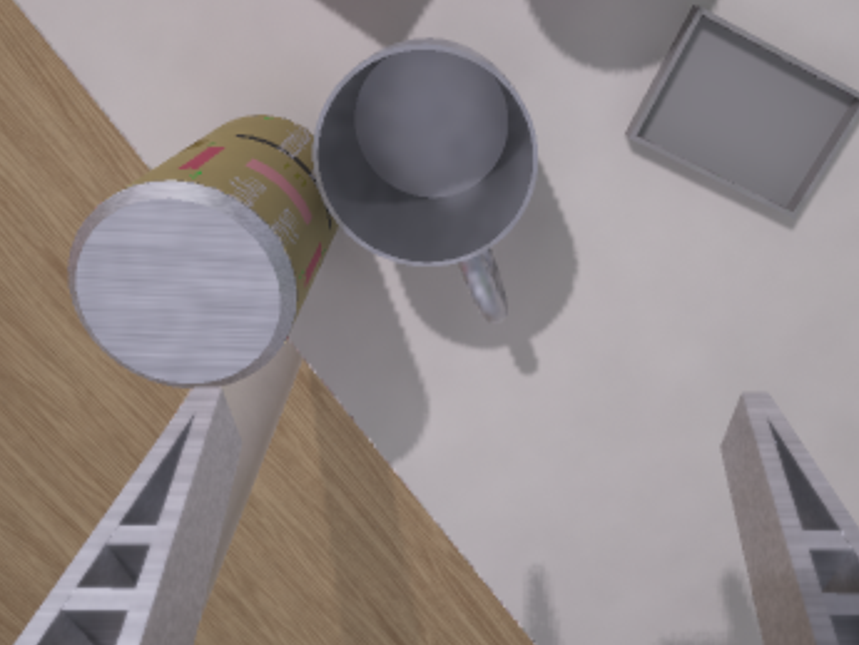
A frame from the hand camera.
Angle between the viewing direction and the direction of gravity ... 24°
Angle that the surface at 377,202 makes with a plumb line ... 3°
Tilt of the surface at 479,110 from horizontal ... 0°
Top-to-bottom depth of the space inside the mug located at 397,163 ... 7.3 cm
